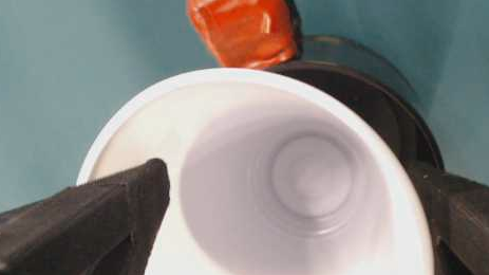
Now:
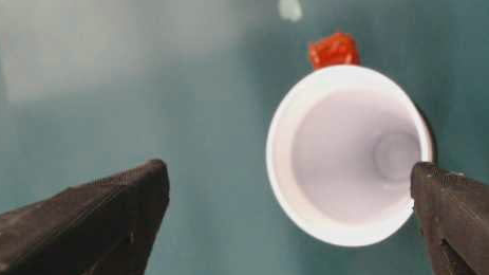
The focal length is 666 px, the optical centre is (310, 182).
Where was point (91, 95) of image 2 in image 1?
out of view
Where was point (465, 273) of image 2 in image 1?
on the gripper
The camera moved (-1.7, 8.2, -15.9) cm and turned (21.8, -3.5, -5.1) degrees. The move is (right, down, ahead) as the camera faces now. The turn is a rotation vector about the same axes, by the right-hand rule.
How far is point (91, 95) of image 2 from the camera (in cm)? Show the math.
Match in image 1: out of view, so can't triangulate
Depth ≈ 40.9 cm
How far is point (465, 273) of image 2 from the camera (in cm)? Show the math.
Match in image 1: it moves with the camera, so can't triangulate
Depth ≈ 10.6 cm
